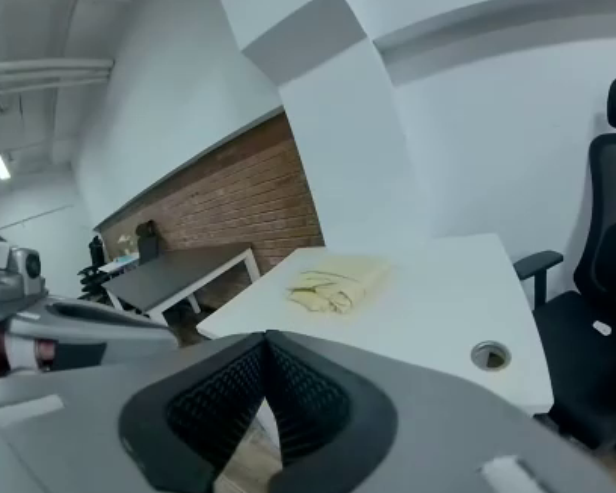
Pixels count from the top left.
Can you tell if the spot @ (338, 285) is closer to the camera than the spot at (421, 316)?
no

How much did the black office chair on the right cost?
Can't tell from the photo

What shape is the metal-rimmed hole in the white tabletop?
Round

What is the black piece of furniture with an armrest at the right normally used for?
Sitting on

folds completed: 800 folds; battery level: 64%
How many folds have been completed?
800 folds have been completed.

